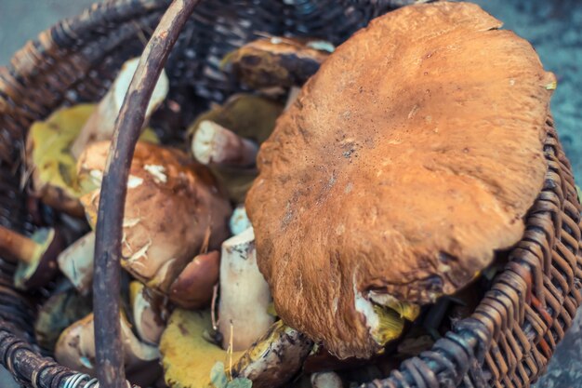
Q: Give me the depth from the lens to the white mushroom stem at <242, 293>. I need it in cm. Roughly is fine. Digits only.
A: 53
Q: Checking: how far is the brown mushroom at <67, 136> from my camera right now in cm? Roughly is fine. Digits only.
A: 64
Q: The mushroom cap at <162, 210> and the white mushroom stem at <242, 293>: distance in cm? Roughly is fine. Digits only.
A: 7
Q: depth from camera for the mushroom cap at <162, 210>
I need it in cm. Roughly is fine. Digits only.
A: 54
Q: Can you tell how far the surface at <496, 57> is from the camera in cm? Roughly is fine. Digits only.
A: 45
